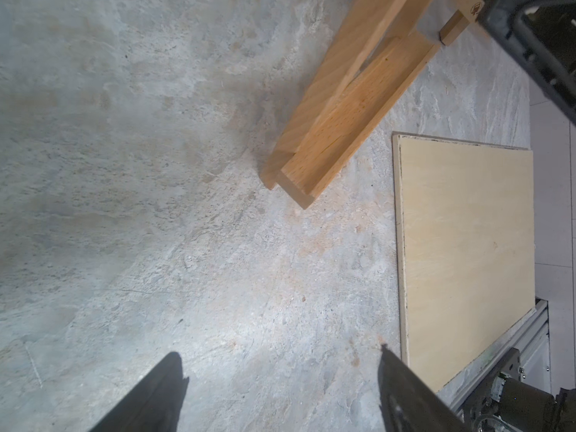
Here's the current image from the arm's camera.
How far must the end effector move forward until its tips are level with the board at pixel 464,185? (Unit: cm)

27.7

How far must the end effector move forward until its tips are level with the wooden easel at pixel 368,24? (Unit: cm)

8.4

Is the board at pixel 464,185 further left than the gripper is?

no

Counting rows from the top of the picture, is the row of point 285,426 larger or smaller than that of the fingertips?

larger

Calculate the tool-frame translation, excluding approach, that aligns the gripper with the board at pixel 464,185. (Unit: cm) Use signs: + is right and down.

(25.6, 4.4)

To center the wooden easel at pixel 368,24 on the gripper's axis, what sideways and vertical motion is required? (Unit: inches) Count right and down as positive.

(1.6, -4.2)

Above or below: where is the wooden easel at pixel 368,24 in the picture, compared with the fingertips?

above

